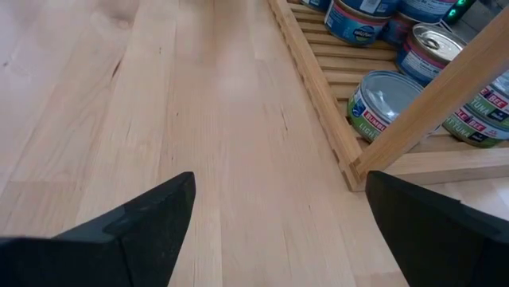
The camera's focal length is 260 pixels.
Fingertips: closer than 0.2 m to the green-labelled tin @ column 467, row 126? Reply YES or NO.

NO.

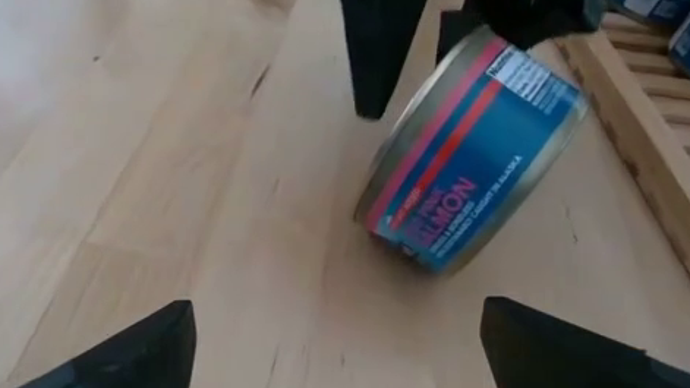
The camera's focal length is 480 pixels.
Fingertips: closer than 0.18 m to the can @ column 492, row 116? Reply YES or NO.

YES.

